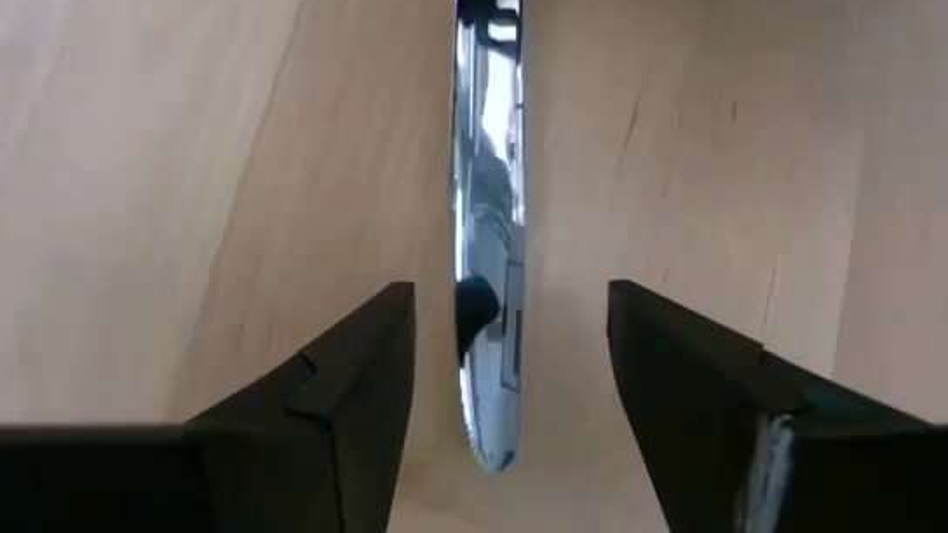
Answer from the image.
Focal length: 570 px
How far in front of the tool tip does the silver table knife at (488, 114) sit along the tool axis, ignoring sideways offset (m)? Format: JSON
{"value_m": 0.019}

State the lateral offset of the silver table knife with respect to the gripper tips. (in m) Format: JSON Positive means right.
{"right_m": -0.004}

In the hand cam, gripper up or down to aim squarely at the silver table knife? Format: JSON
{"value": "up"}

